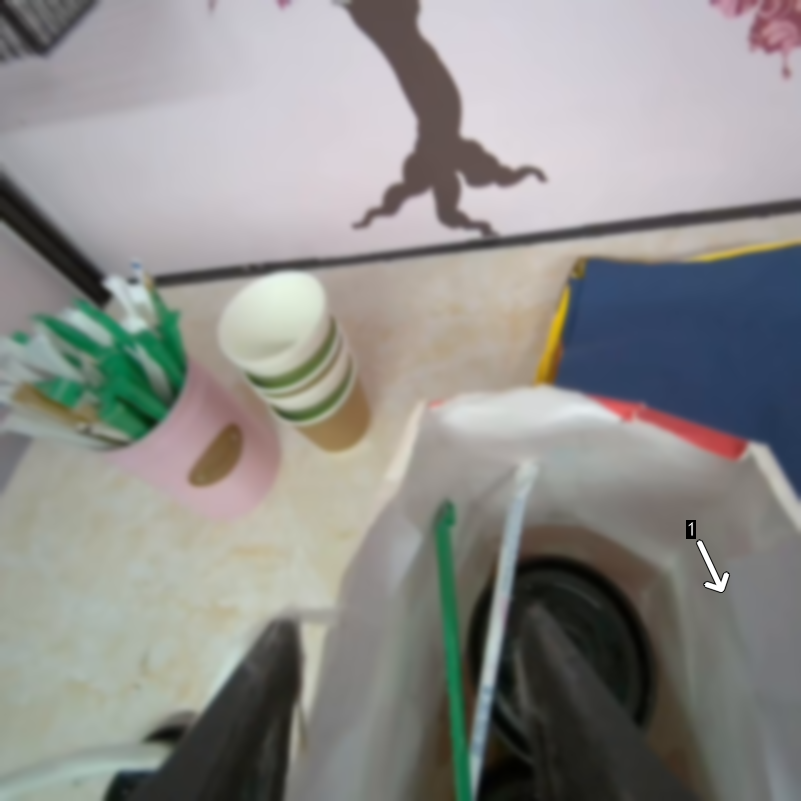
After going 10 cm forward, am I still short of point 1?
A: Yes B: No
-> B
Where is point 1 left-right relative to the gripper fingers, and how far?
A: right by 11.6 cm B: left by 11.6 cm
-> A
